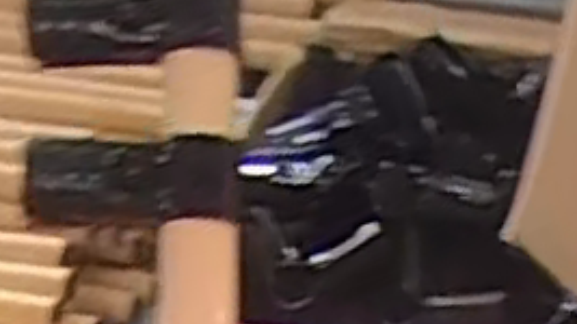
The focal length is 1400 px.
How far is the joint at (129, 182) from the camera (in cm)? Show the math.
Edge pixels: (21, 184), (239, 180)
Real size ≈ 8.0 cm
Apparent size = sqrt((239 - 21)^2 + (184 - 180)^2) = 218 px
Depth = focal length * real size / apparent size = 1400 * 8.0 / 218 = 51.4 cm
